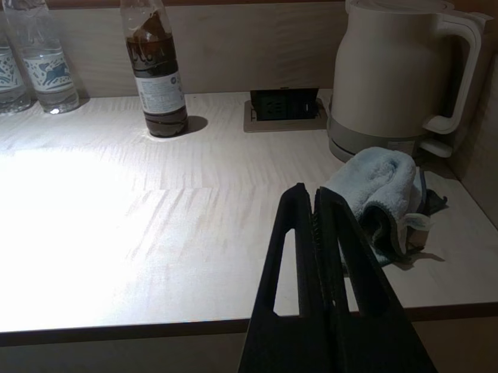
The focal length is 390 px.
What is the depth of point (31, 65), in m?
0.61
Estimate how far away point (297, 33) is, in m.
0.67
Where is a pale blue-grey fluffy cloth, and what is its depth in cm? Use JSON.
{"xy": [377, 180], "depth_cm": 37.6}
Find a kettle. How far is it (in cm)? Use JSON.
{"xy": [395, 49], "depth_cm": 41.2}
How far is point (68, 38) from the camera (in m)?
0.65
